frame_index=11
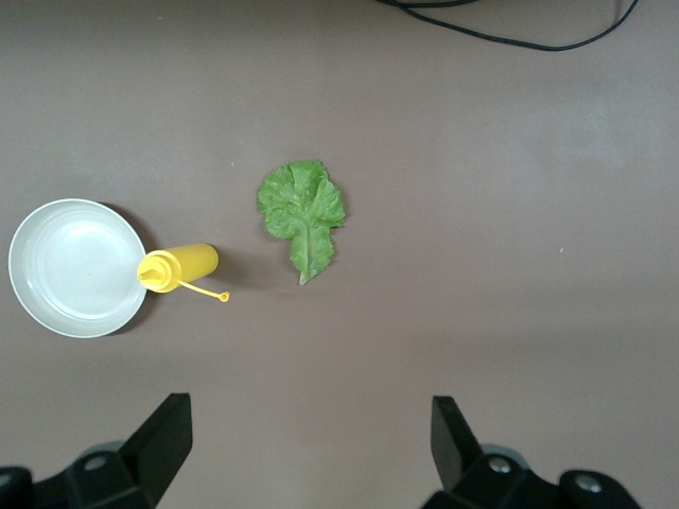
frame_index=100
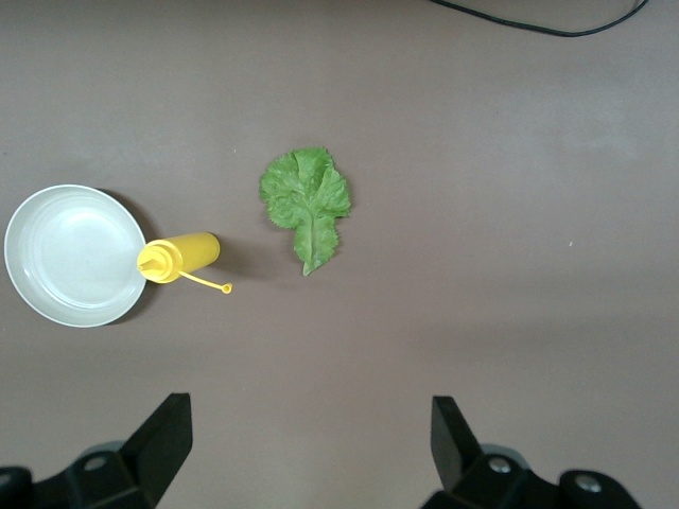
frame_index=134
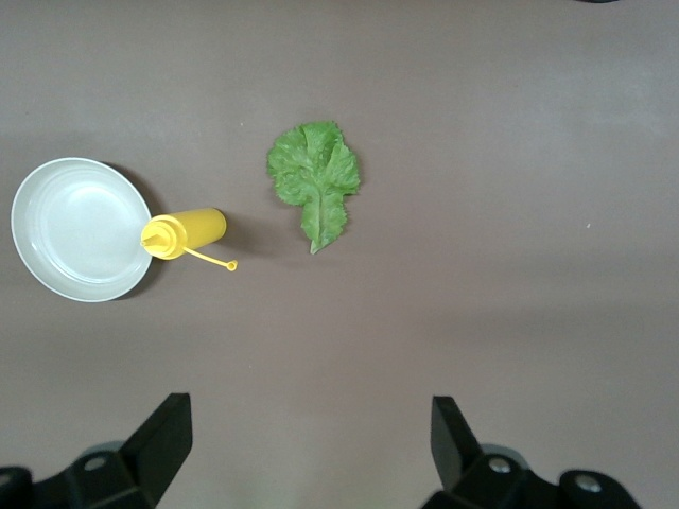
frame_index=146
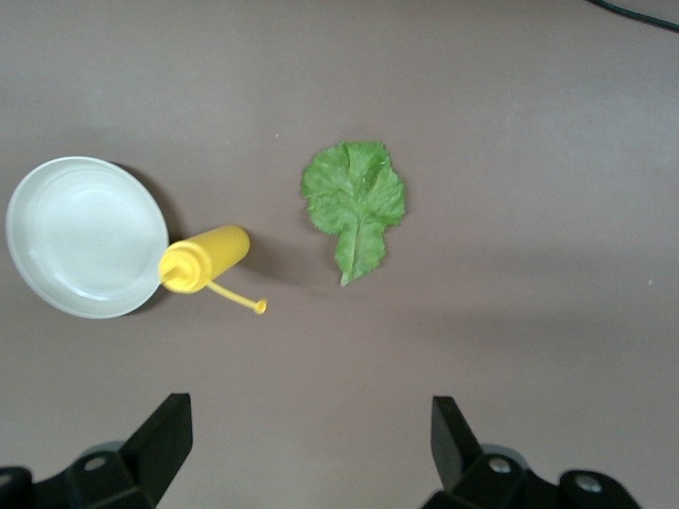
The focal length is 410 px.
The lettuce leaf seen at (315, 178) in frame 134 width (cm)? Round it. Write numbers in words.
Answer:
Eleven centimetres.
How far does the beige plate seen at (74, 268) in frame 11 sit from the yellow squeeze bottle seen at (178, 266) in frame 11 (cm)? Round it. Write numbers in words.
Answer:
Twenty-four centimetres.
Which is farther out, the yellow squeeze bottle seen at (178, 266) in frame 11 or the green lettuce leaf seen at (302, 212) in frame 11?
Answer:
The green lettuce leaf.
